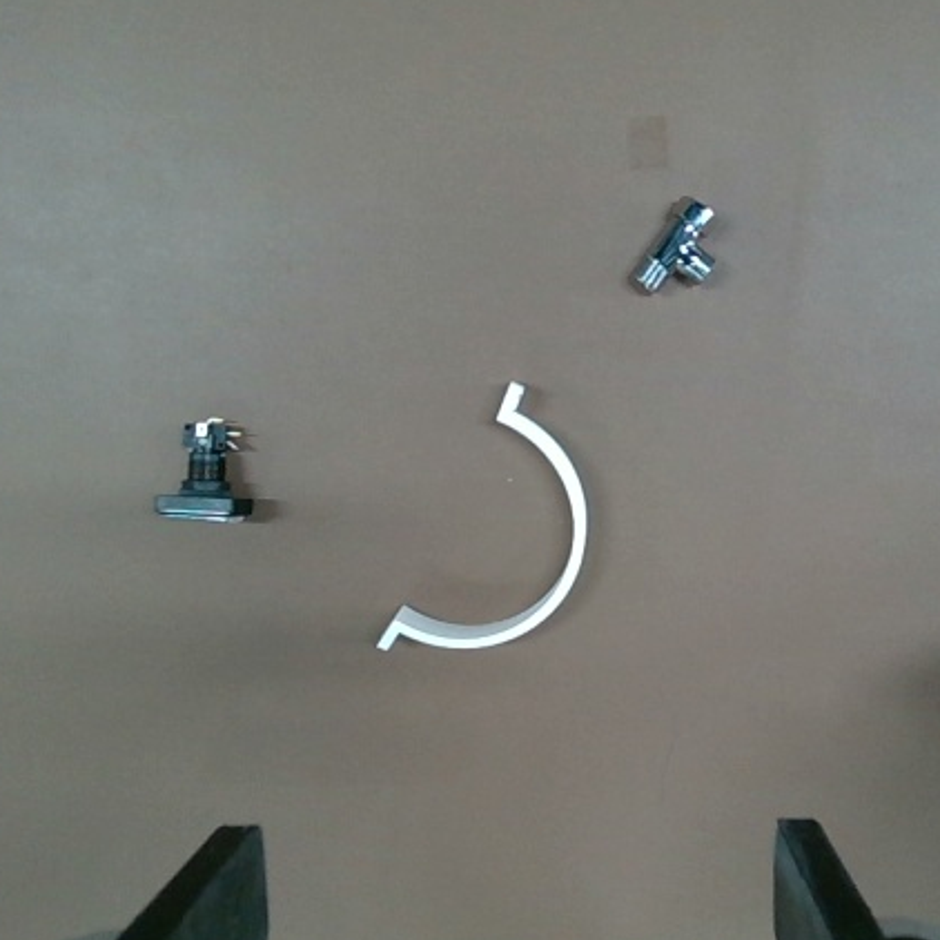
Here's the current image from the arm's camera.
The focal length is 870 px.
| the small metal fitting at (x=673, y=250) left-right relation to gripper | right |
| the small metal fitting at (x=673, y=250) forward offset from the gripper tips along the approach axis | 37.8 centimeters |
| the small metal fitting at (x=673, y=250) vertical misalignment, end effector frame | up: 19.1 centimeters |
